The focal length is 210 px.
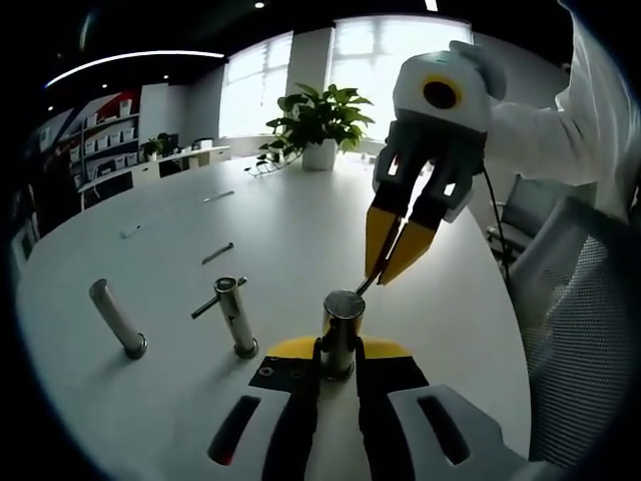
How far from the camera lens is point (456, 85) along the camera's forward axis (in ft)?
0.289

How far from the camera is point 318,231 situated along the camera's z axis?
0.313 metres

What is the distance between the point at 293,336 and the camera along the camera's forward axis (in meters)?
0.150

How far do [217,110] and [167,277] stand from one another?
4538 millimetres

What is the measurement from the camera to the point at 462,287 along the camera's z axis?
219mm

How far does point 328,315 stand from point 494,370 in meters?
0.157

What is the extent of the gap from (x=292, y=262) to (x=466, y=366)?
205 millimetres

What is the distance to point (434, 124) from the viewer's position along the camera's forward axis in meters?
0.129

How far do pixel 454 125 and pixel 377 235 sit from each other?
101 mm

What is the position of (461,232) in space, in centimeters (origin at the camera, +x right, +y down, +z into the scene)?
(25.4, -2.4, 37.1)

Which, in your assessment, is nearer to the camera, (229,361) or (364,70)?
(229,361)

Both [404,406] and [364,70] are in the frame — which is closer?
[404,406]

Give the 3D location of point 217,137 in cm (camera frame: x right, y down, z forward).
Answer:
(-231.0, -212.6, 337.1)

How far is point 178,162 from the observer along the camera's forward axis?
279.6 centimetres

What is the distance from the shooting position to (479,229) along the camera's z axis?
40.0 centimetres

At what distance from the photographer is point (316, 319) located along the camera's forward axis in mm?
169

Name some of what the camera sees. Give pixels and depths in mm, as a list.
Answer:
- potted plant [318,119]: 683 mm

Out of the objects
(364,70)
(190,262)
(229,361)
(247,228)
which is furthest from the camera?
(364,70)
